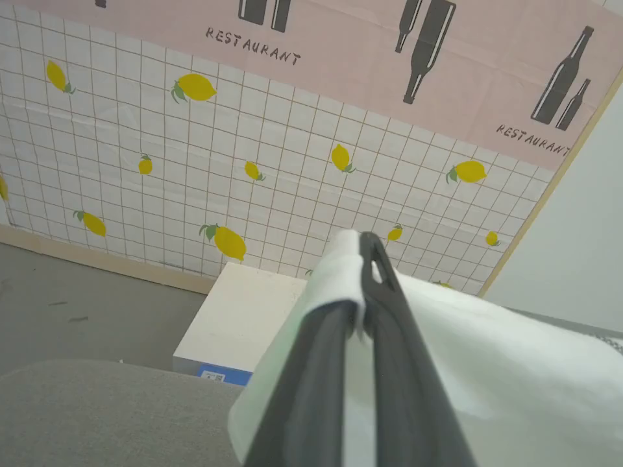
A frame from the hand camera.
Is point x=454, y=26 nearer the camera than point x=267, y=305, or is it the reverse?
Point x=454, y=26.
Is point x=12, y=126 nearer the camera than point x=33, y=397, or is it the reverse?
Point x=33, y=397.
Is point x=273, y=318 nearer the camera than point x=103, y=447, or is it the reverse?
Point x=103, y=447.
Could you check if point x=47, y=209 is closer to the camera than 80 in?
Yes.
